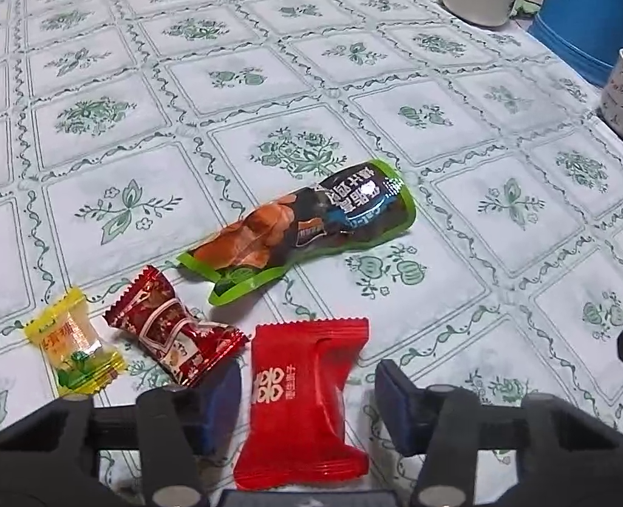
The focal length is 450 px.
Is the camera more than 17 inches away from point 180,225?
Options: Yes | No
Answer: No
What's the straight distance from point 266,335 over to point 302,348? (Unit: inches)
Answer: 0.6 inches
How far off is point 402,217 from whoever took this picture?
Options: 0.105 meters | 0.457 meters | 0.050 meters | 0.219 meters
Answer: 0.219 meters
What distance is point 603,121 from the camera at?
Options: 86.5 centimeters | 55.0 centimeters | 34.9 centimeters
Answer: 34.9 centimeters
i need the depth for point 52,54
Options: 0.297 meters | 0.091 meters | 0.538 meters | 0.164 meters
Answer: 0.297 meters
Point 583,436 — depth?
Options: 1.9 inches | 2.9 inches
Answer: 2.9 inches
